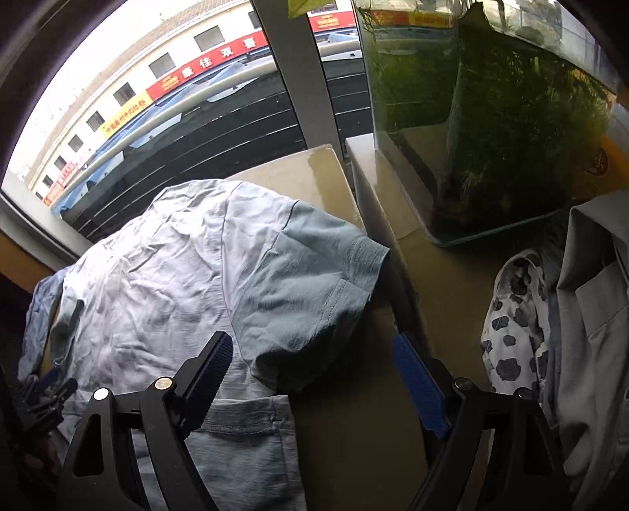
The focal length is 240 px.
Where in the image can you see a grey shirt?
[590,315]

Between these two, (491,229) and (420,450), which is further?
(491,229)

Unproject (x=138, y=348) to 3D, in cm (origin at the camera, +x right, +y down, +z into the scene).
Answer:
(-15.7, 7.3, 16.9)

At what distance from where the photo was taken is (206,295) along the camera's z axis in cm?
17.9

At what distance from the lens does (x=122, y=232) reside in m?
0.274

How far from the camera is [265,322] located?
14.4cm

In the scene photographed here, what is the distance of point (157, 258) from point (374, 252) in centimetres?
20.9

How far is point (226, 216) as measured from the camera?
0.215 m

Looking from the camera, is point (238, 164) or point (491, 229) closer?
point (491, 229)

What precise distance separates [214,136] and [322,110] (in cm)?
31.0

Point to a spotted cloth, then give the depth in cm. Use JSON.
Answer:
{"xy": [515, 326], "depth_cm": 9.6}

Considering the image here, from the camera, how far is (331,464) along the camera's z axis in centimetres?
10.4

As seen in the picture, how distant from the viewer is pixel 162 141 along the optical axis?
0.429 metres

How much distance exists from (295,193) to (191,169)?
1.554 ft

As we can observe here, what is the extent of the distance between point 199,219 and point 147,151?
42.8cm

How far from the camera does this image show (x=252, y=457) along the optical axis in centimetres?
11.0

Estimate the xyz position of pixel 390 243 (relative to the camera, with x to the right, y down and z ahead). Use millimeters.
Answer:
(55, -17, 162)

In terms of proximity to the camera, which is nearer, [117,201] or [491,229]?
[491,229]

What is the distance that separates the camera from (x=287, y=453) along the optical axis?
0.107 m
